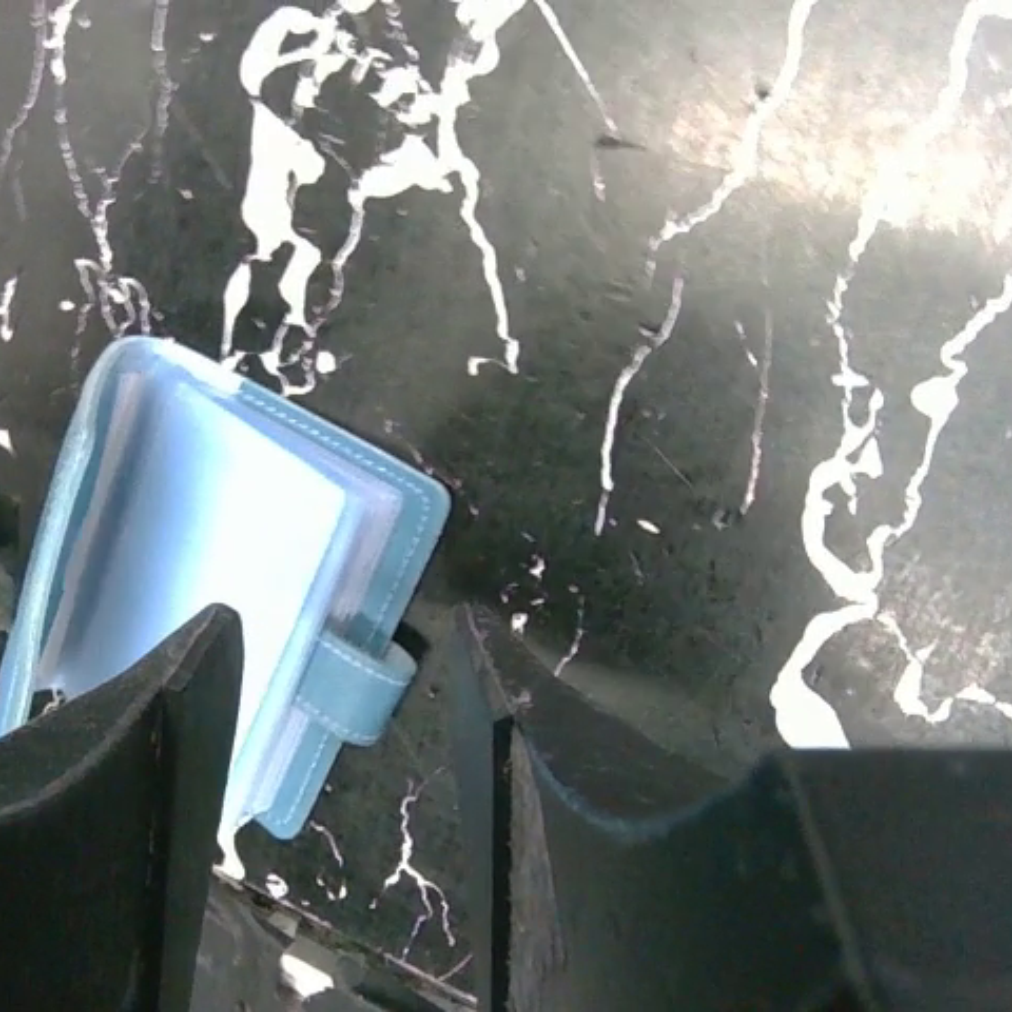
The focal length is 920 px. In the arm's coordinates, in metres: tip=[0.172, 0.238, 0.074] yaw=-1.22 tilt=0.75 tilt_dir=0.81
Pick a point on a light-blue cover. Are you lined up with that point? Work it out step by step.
Light-blue cover: at (220, 496)
Going straight down, the gripper lands at: (457, 536)
Error right in the picture ≈ -0.053 m
Error up in the picture ≈ 0.008 m
Picture right, in the arm's axes = (cos(yaw), sin(yaw)) = (cos(-1.22), sin(-1.22)) = (0.344, -0.939)
Picture up, in the arm's axes = (-sin(yaw), cos(yaw)) = (0.939, 0.344)
Move = error right × picture right + error up × picture up = -0.053 × (0.344, -0.939) + 0.008 × (0.939, 0.344) = (-0.011, 0.053) m
New position = tip + move = (0.172, 0.238) + (-0.011, 0.053) = (0.161, 0.291) m
Length of the move = √((-0.011)² + 0.053²) = 0.054 m
Lined up (within 0.02 m)? 0.054 ≥ 0.02, so no
